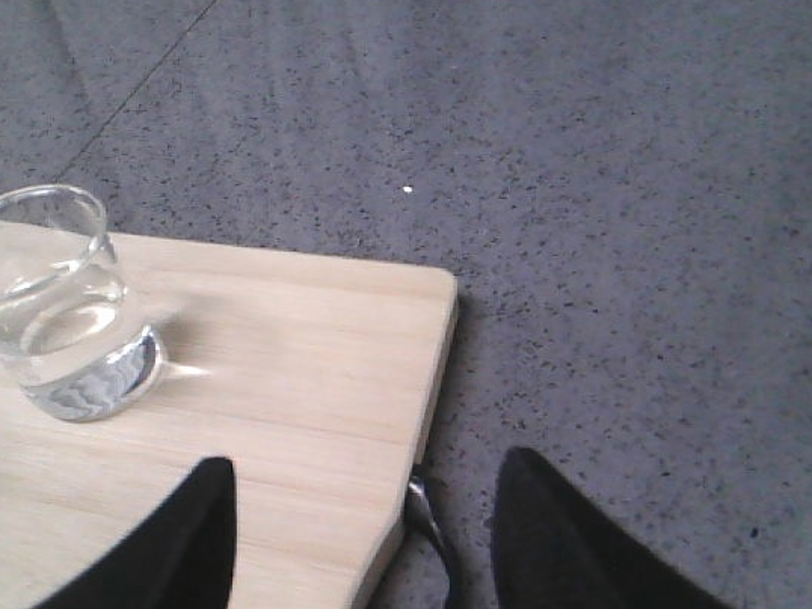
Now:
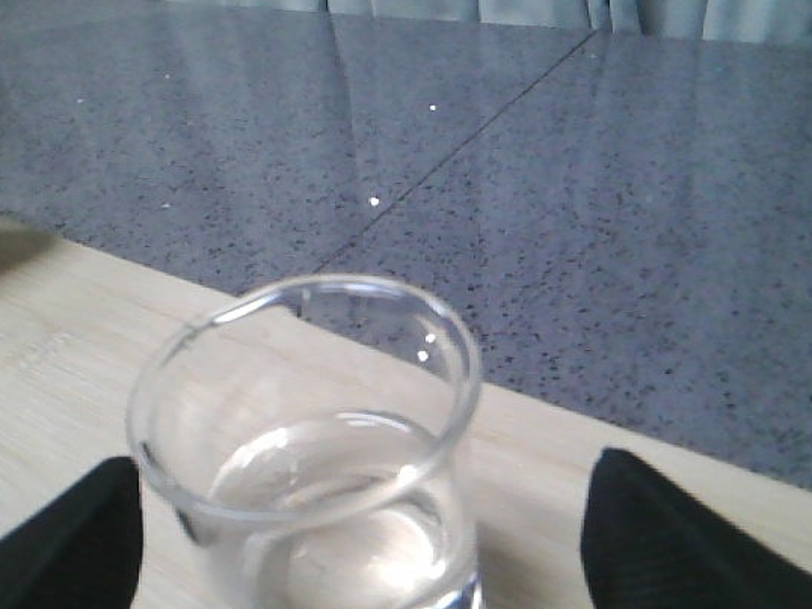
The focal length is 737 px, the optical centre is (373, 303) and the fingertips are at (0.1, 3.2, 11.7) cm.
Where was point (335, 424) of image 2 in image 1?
[51, 270]
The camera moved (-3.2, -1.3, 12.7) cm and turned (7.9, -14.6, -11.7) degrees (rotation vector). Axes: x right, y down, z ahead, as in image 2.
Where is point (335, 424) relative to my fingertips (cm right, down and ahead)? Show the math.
Same point in image 1: (51, 270)
Lens distortion: small
Corrected for the turn = (51, 270) rotated by (-7.9, 14.6, 11.7) degrees = (258, 329)
Shift in y = 329 - 424 = -95 px
Pixels from centre = 329 - 303 = 26 px
Depth = (focal length * move down - pixels from centre * move ahead) / shift = (737 * (-1.3) - 26 * 12.7) / (-95) = (-958.1 - 330.2) / (-95) = -1288.3 / (-95) = 13.6 cm
Right of the camera = (x - centre x) * depth / focal length = (335 - 373) * 13.6 / 737 = -0.7 cm
Down from the camera = (y - centre y) * depth / focal length = (424 - 303) * 13.6 / 737 = 2.2 cm
Offset = (right, down, depth) - fingertips = (-0.7, 2.2, 13.6) - (0.1, 3.2, 11.7) = (-0.8, -1.0, 1.9) cm
Would closing now pinch that exact spot? no
